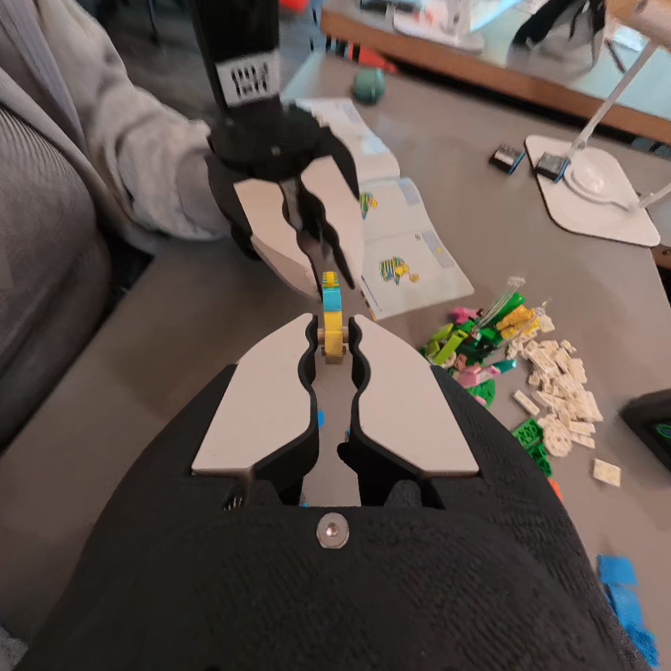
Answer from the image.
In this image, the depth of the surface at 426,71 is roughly 54.3 cm.
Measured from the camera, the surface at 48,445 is 19.8 cm away.
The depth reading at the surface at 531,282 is 33.6 cm.
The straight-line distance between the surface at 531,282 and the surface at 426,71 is 49.5 cm.
